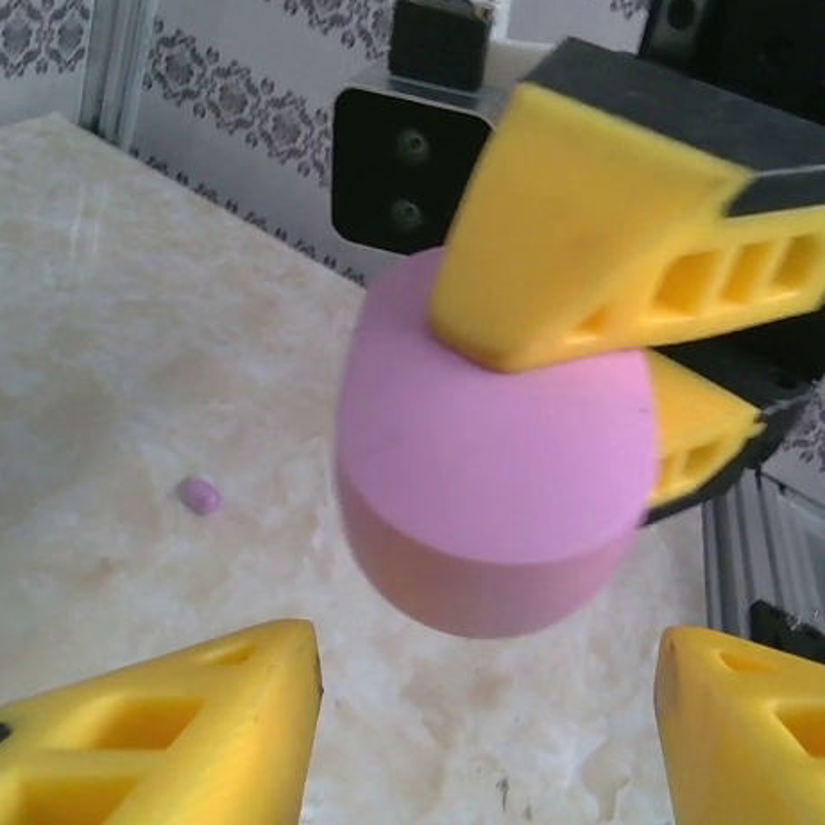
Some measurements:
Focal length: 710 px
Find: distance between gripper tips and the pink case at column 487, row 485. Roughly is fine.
The distance separating the pink case at column 487, row 485 from the fingertips is 3 cm.

